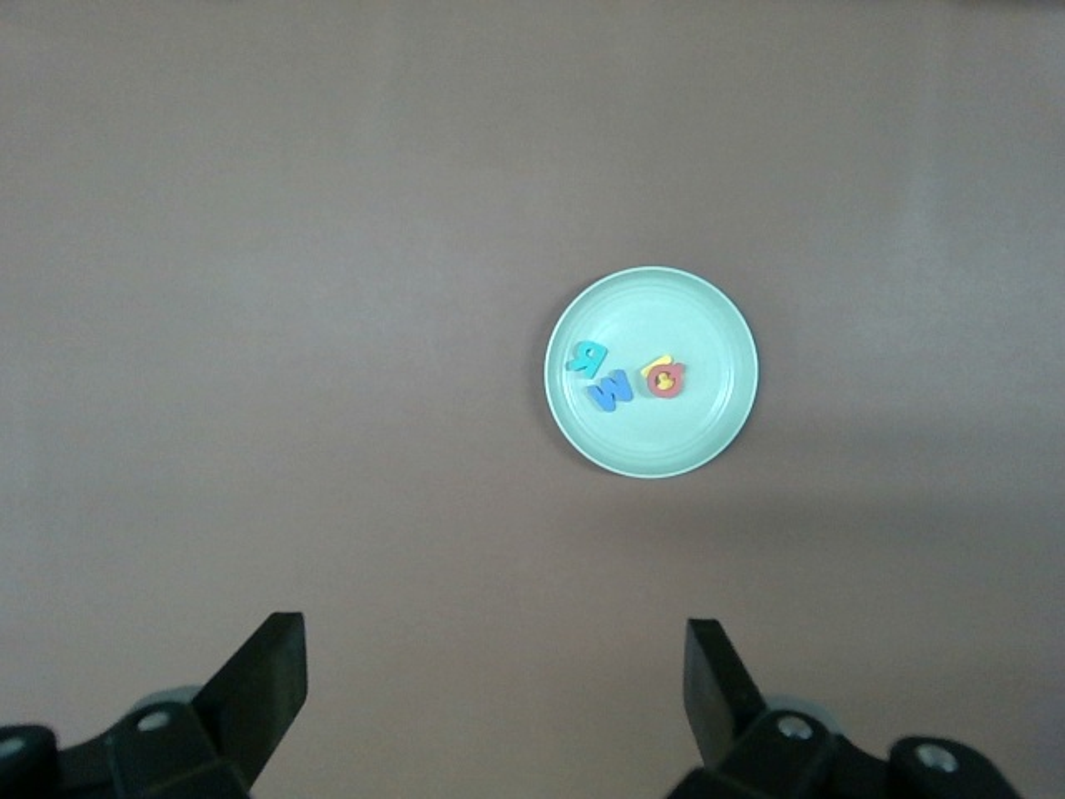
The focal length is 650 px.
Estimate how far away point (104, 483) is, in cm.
67.4
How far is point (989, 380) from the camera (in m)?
0.618
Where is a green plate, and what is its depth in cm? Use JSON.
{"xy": [644, 312], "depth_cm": 62.7}
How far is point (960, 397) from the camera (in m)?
0.621
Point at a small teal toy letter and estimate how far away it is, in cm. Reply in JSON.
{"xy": [589, 353], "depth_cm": 62.8}
